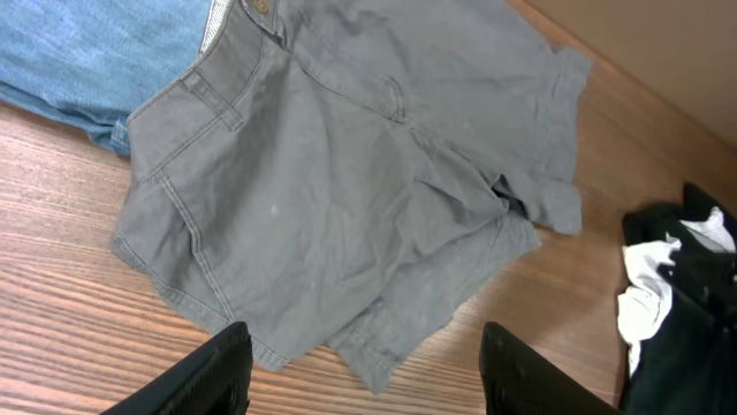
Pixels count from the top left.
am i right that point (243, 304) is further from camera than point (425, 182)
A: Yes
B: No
B
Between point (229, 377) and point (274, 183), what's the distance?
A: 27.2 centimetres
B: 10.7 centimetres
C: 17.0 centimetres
A
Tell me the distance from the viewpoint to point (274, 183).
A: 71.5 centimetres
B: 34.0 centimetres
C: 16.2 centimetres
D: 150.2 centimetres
B
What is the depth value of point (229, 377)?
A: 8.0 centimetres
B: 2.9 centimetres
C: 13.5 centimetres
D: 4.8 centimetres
A
